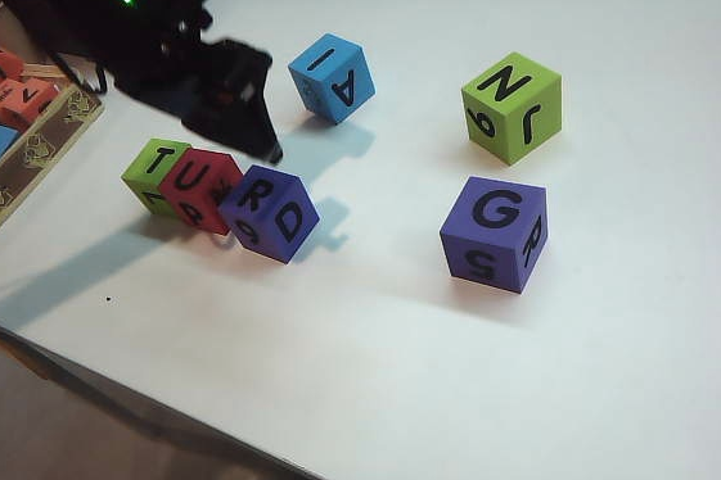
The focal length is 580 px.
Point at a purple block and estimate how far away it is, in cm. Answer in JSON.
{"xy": [492, 231], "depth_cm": 36.5}
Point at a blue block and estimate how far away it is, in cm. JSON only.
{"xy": [330, 72], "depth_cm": 51.2}
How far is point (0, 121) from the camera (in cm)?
69.2
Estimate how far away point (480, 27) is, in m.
0.56
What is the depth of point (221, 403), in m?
0.42
